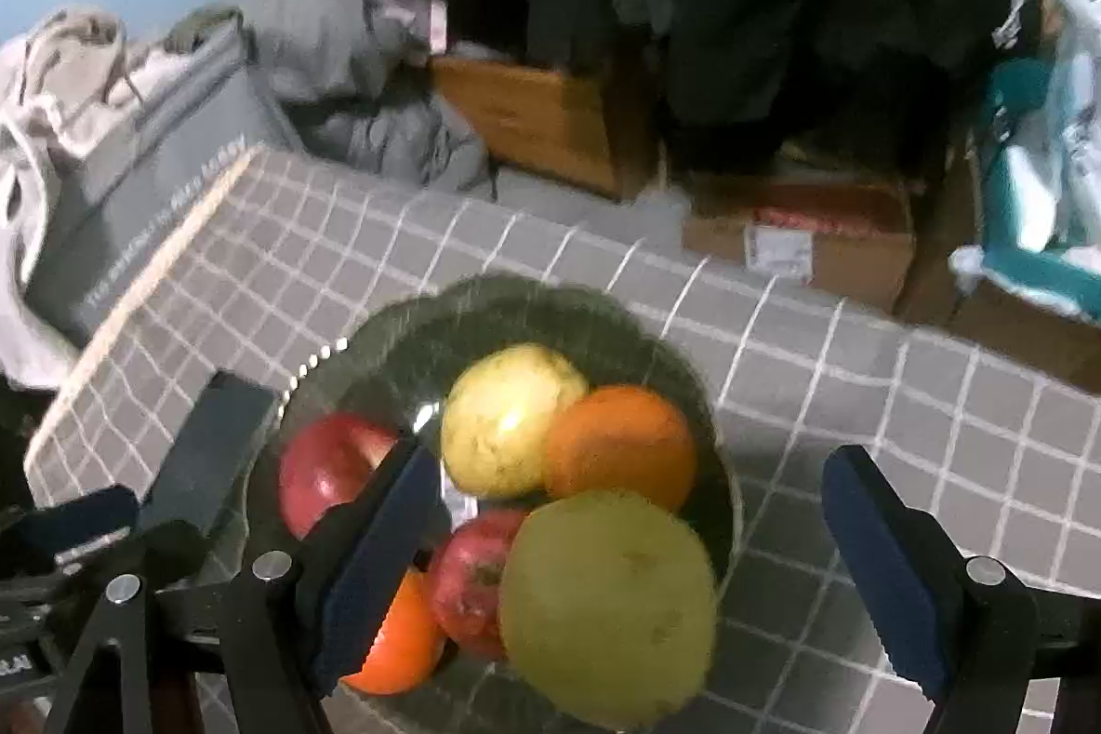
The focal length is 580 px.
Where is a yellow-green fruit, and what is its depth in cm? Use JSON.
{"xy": [606, 587], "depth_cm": 14.4}
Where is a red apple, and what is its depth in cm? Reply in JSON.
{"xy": [333, 457], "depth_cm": 23.1}
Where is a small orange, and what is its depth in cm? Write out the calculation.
Location: (622, 436)
Opposite edges: (548, 436), (696, 453)
Span in pixels = √((696 - 548)² + (453 - 436)²) = 149 px
Physical span ≈ 5.7 cm
Depth = focal length · physical span / span in pixels = 580 · 5.7 / 149 = 22.2 cm
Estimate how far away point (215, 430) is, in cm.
30.6
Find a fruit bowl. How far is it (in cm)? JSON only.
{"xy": [472, 722], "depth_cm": 20.6}
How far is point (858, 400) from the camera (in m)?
0.256
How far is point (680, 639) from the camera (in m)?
0.141
